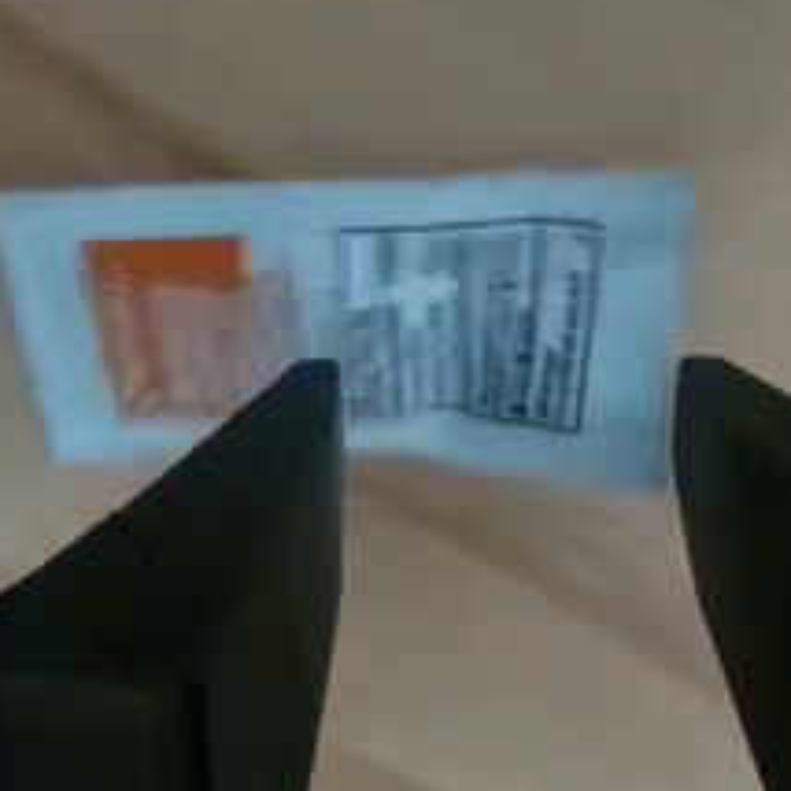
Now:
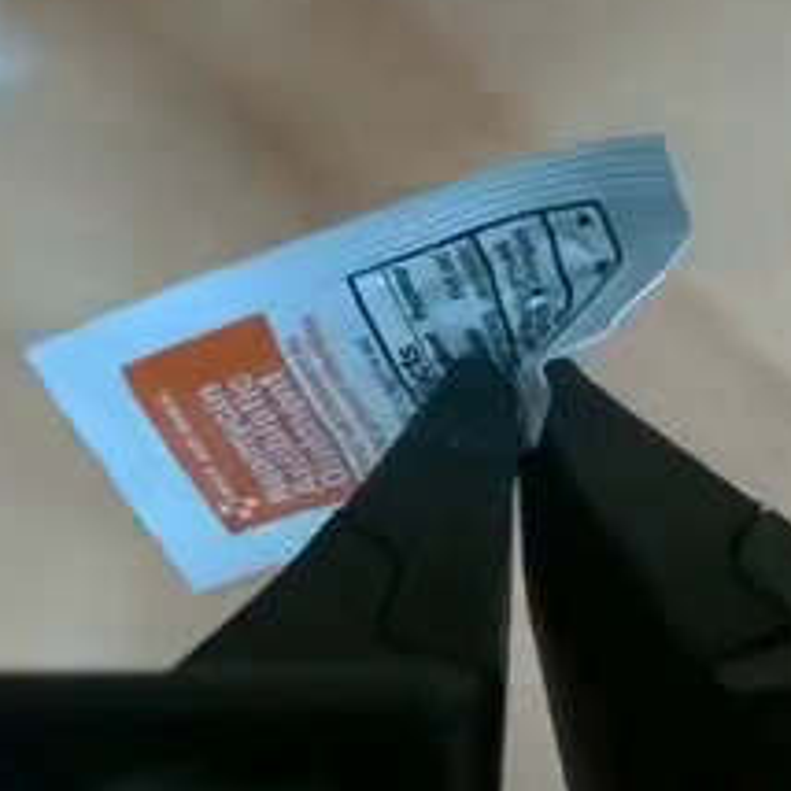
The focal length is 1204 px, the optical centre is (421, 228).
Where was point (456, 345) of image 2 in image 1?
moved
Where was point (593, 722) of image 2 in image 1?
on the gripper
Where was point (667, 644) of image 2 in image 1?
on the gripper
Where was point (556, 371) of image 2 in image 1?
on the gripper
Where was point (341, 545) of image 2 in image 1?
on the gripper
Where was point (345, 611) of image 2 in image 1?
on the gripper
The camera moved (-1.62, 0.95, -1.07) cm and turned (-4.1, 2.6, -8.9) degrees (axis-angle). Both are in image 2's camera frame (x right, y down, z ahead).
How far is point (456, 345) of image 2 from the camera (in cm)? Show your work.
Same point in image 1: it moved, so can't triangulate
Estimated depth ≈ 11.3 cm
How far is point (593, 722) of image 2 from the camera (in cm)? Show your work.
Same point in image 1: it moves with the camera, so can't triangulate
Estimated depth ≈ 8.0 cm
